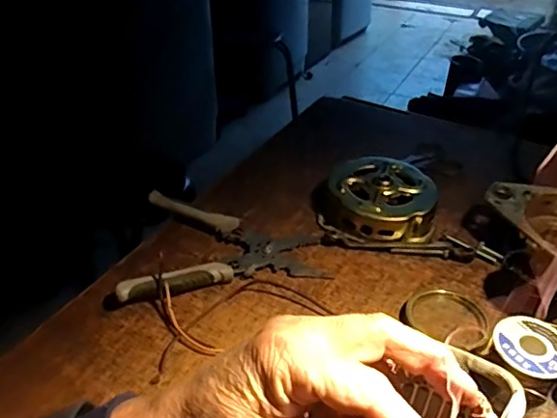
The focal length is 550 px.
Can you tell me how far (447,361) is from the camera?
0.257m

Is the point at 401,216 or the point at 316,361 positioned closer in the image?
the point at 316,361

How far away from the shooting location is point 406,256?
521 millimetres

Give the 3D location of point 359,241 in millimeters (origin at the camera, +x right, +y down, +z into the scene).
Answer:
(78, 32, 530)

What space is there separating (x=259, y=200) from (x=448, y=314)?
0.746 feet

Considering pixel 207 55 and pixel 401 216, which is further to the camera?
pixel 207 55

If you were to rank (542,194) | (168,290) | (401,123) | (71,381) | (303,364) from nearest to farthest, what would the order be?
(303,364)
(71,381)
(168,290)
(542,194)
(401,123)

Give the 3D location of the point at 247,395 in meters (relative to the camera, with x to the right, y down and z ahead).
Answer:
(-0.014, 0.081, 0.235)

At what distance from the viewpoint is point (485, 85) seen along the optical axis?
2580 mm

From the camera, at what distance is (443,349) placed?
0.855ft

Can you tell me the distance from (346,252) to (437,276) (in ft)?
0.281

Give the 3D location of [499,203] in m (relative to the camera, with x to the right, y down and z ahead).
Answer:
(0.212, -0.005, 0.527)

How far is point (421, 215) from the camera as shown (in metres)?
0.527

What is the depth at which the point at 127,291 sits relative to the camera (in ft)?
1.465

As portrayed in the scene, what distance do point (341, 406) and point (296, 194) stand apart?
0.373 m

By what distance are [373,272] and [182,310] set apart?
0.577 ft

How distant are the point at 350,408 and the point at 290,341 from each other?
38mm

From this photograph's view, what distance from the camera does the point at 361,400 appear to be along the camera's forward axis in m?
0.231

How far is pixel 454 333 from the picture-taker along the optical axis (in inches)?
17.57

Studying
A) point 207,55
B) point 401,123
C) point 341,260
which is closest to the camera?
point 341,260

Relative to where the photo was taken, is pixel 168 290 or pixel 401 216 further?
pixel 401 216

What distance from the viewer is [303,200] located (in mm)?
585

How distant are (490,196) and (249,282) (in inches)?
9.79
